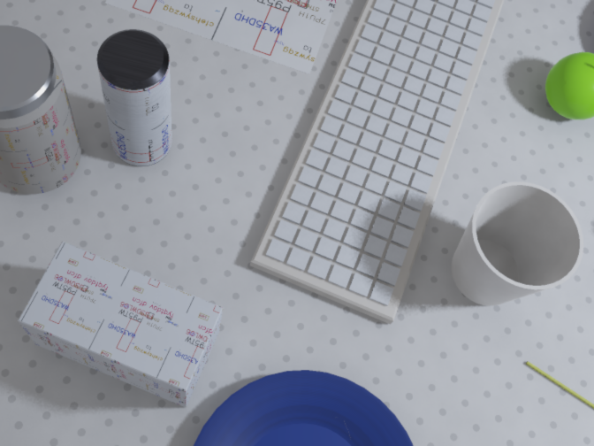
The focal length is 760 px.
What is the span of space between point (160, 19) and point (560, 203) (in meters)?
0.408

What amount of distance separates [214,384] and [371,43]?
0.357m

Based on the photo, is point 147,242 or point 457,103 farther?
point 457,103

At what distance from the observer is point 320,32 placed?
0.756m

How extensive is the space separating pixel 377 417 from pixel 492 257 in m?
0.183

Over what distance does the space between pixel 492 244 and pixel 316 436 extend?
23.6cm

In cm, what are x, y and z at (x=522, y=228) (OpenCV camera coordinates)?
(19.5, 0.5, 65.9)

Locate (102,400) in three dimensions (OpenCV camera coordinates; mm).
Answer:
(-152, 139, 595)

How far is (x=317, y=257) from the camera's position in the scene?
2.121 ft

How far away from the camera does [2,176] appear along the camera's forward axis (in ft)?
2.043

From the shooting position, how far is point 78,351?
0.556 meters

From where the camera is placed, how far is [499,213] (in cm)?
65.1

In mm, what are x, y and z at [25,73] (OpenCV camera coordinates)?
(-193, -106, 537)

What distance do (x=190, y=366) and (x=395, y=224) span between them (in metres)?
0.232

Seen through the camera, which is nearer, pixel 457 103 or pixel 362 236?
pixel 362 236

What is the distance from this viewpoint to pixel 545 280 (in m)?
0.621

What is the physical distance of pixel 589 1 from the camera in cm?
81.9

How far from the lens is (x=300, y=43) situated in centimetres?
74.8

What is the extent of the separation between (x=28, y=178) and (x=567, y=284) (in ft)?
1.564

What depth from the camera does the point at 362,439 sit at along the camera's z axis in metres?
0.603
